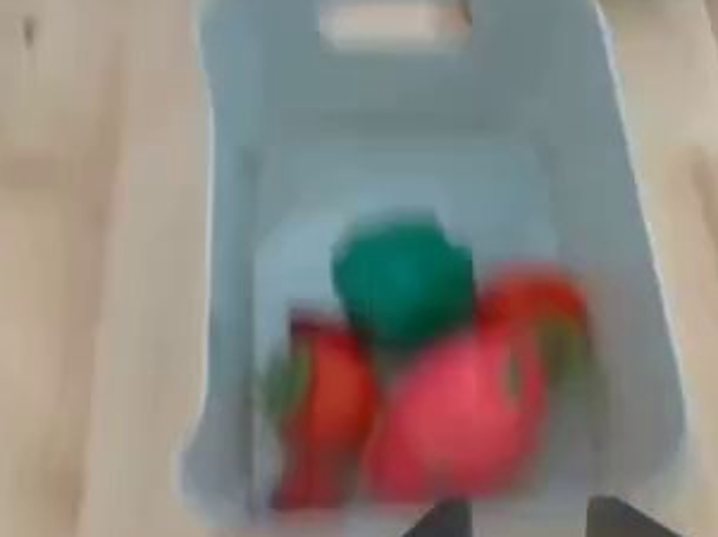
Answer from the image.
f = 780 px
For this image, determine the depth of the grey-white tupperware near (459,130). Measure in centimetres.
About 33.6 cm.
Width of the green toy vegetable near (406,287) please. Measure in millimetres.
Roughly 45 mm.
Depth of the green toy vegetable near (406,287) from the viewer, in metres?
The depth is 0.258 m.
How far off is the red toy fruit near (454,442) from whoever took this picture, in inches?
The red toy fruit near (454,442) sits about 9.3 in away.
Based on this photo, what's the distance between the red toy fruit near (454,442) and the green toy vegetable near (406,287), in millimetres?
It comes to 56 mm.
